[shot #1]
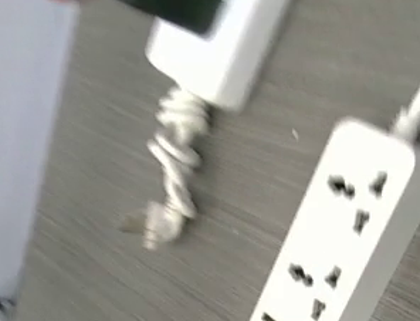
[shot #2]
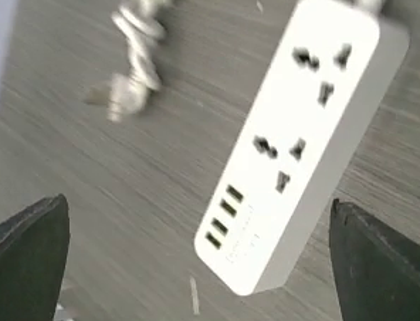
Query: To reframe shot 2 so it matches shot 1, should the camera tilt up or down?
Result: up
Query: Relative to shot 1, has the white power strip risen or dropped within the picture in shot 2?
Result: risen
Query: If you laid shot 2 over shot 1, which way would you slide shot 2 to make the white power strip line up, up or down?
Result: down
